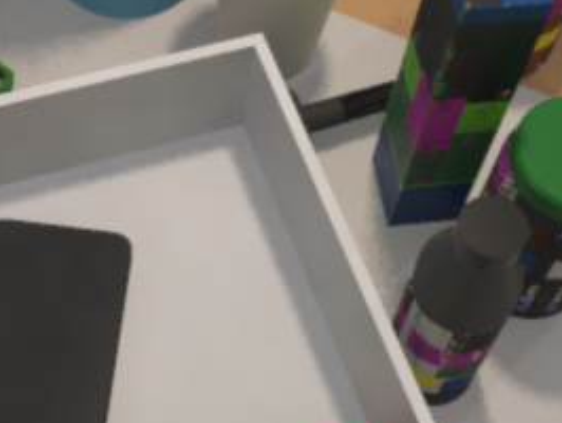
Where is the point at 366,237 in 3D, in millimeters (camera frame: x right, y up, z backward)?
(45, -14, -738)

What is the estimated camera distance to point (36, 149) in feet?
2.327

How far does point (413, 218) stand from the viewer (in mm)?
739

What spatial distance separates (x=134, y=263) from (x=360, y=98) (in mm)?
151

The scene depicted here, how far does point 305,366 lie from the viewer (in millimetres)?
694

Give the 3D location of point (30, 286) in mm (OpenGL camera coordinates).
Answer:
(-124, -37, -690)

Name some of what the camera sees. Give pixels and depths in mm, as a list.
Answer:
- phone [32, 379]: 666 mm
- bottle [461, 297]: 602 mm

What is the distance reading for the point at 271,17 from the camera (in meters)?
0.720

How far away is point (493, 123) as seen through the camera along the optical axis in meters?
0.667

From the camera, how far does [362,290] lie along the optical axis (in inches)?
25.08

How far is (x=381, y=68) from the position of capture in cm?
79.4

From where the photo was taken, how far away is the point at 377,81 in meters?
0.789
